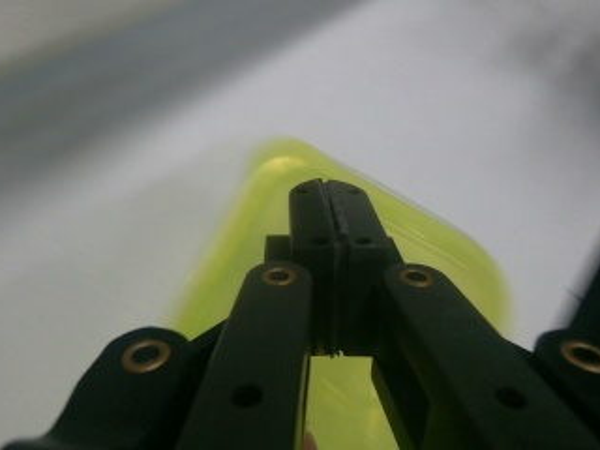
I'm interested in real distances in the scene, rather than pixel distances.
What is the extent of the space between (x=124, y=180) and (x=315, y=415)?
12.6cm

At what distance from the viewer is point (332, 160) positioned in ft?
0.706

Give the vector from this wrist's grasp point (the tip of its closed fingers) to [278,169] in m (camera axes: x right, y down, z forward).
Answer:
(-0.015, -0.023, 0.095)

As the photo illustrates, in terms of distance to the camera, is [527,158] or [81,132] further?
[527,158]

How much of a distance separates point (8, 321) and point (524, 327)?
23.4 centimetres

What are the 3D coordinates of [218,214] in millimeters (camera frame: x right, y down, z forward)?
(-37, -5, 184)

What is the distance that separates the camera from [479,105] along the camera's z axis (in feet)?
0.885

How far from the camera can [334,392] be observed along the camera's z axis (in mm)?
165

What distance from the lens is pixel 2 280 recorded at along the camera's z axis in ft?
0.486

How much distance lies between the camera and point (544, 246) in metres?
0.242

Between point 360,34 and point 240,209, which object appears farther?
point 360,34

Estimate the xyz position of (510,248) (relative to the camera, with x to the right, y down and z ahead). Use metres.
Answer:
(0.120, 0.013, 0.232)

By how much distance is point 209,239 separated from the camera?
178 millimetres

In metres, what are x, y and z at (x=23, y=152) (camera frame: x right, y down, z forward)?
(-0.115, -0.030, 0.167)

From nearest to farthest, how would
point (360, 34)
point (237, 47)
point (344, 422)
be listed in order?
point (344, 422) → point (237, 47) → point (360, 34)

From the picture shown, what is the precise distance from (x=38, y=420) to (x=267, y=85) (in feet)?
0.590

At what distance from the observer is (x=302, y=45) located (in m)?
0.239

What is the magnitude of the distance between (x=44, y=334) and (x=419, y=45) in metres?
0.268

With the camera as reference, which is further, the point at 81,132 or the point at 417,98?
the point at 417,98

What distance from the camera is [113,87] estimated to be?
0.191 meters

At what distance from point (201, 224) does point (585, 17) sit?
393mm

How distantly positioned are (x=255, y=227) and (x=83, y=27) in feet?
0.396

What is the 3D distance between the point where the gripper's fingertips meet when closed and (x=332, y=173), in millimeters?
108

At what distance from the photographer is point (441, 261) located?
21.3 cm

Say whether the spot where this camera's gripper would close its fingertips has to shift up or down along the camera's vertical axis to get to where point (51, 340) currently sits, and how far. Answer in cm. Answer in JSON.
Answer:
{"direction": "down", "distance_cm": 4.6}

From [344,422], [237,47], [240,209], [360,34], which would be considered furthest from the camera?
[360,34]

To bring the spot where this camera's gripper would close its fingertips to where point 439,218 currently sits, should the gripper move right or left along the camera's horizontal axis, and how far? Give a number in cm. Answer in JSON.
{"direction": "right", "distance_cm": 7.3}
